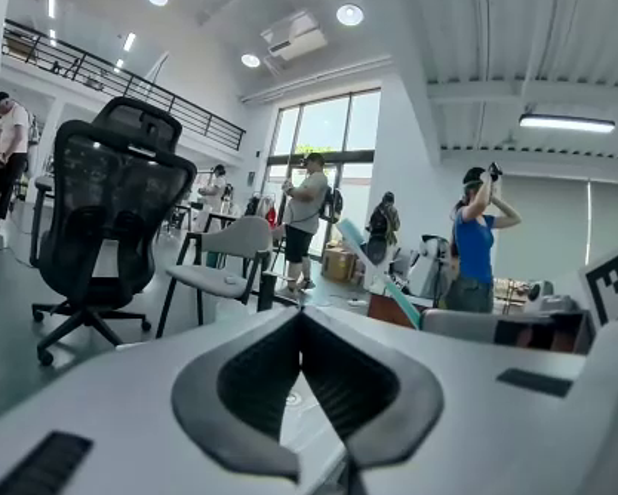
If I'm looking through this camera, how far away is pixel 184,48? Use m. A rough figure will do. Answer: Roughly 3.7 m.
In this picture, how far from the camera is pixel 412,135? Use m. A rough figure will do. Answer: It's 3.7 m away.
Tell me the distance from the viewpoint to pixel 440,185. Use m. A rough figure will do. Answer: It's roughly 3.5 m from the lens.
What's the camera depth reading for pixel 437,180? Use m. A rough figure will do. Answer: The camera is 3.6 m from pixel 437,180.
